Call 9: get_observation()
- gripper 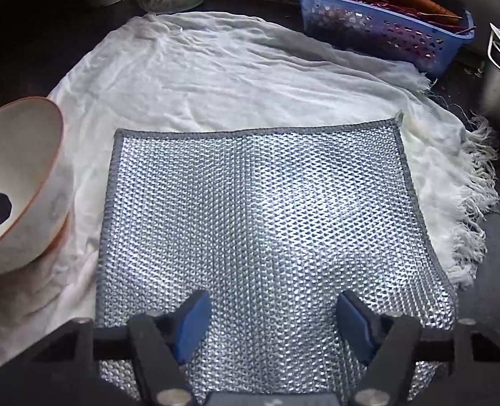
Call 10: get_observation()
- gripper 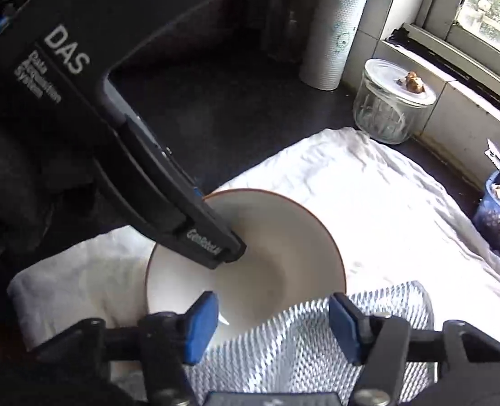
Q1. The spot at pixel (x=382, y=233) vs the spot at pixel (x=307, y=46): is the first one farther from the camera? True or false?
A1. False.

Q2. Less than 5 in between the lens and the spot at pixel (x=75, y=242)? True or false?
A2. False.

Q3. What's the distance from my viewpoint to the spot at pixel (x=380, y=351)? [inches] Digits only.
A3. 2.8

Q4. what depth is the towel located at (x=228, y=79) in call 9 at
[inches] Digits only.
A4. 10.3

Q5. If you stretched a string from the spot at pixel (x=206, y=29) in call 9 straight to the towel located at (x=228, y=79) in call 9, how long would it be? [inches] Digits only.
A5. 4.1

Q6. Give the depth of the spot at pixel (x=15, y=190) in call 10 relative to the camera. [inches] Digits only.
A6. 3.7

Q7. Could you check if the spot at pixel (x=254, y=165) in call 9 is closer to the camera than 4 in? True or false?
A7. False.

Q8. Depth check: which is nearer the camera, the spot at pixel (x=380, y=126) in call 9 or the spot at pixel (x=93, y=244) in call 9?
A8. spot at pixel (x=93, y=244) in call 9

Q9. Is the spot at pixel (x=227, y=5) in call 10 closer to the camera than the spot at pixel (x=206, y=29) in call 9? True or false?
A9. False.

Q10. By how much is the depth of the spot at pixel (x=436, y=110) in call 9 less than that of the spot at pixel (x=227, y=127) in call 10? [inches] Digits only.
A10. 6.7

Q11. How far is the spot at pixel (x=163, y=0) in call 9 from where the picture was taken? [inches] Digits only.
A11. 13.0

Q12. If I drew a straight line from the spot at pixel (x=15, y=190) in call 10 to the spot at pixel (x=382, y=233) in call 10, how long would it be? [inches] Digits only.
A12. 11.9

